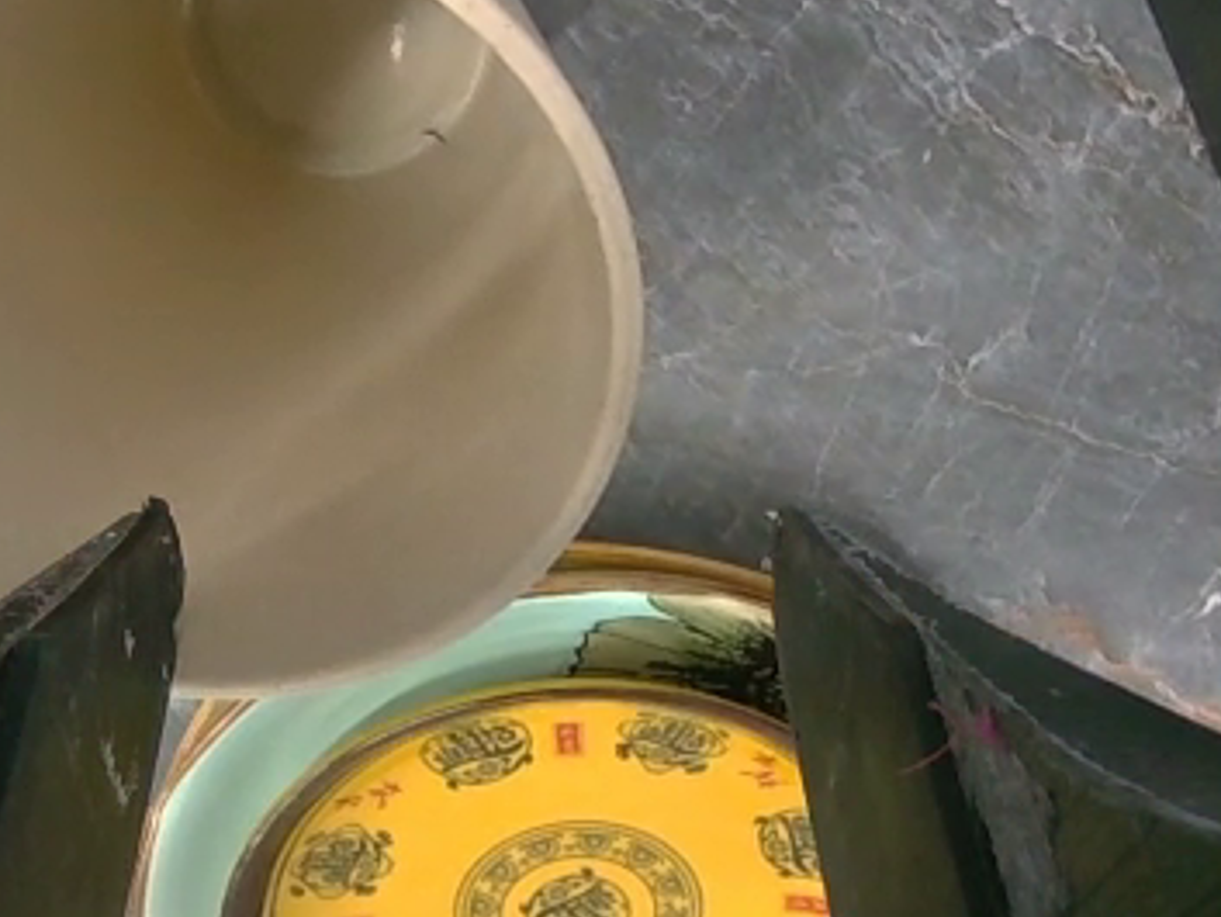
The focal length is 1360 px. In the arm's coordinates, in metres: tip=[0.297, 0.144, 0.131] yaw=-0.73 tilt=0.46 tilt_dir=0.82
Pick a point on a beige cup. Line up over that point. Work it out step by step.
Beige cup: at (188, 181)
Spot straight below the gripper: (474, 548)
Error right in the picture ≈ -0.044 m
Error up in the picture ≈ 0.019 m
Picture right, in the arm's axes = (cos(yaw), sin(yaw)) = (cos(-0.73), sin(-0.73)) = (0.745, -0.667)
Picture up, in the arm's axes = (-sin(yaw), cos(yaw)) = (0.667, 0.745)
Move = error right × picture right + error up × picture up = -0.044 × (0.745, -0.667) + 0.019 × (0.667, 0.745) = (-0.020, 0.044) m
New position = tip + move = (0.297, 0.144) + (-0.020, 0.044) = (0.277, 0.188) m
Distance to move = √((-0.020)² + 0.044²) = 0.048 m
Lined up before the move (within 0.02 m)? 0.048 ≥ 0.02, so no
